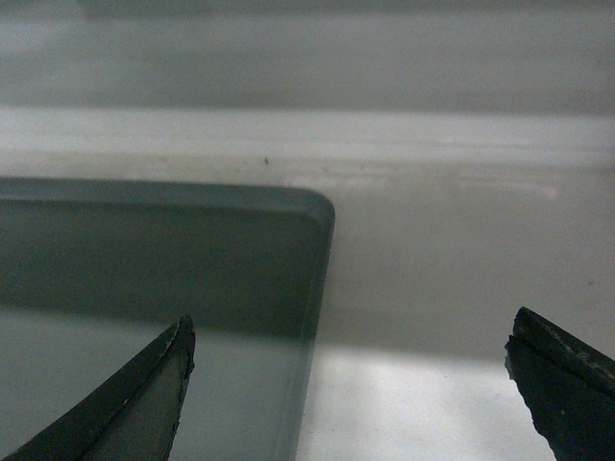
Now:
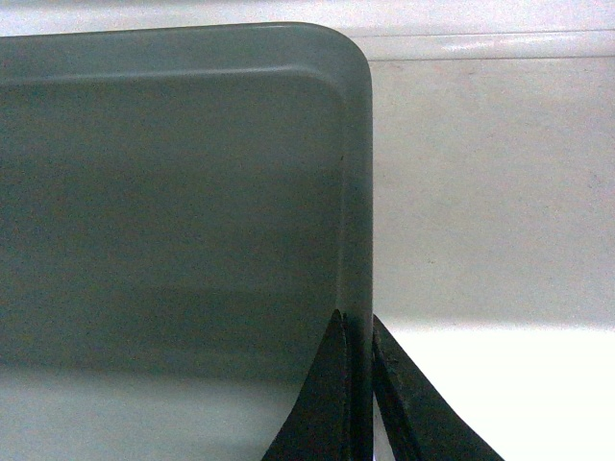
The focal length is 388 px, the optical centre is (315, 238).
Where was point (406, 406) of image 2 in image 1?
on the gripper
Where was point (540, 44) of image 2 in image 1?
[516, 155]
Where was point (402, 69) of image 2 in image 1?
[400, 168]
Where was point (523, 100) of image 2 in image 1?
[503, 194]
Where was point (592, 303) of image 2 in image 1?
hidden
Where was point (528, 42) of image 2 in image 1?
[505, 153]
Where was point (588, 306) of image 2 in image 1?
hidden
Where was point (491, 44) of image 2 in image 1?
[475, 153]
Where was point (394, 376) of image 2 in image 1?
on the gripper
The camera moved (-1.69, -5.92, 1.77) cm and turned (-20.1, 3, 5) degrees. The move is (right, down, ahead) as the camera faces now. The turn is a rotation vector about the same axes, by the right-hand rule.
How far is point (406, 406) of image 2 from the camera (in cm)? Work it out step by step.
Same point in image 1: it moves with the camera, so can't triangulate
Estimated depth ≈ 6.9 cm
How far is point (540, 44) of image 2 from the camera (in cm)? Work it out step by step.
Same point in image 1: (516, 155)
Lens distortion: small
With the camera's turn undone = (516, 155) rotated by (20.1, -3, -5) degrees = (505, -21)
Shift in y = -21 - 44 = -65 px
Pixels from centre = -21 - 238 = -259 px
Depth = (focal length × move down - pixels from centre × move ahead) / shift = (388 × (-5.92) - (-259) × 1.77) / (-65) = (-2296.96 - (-458.43)) / (-65) = -1838.53 / (-65) = 28.3 cm
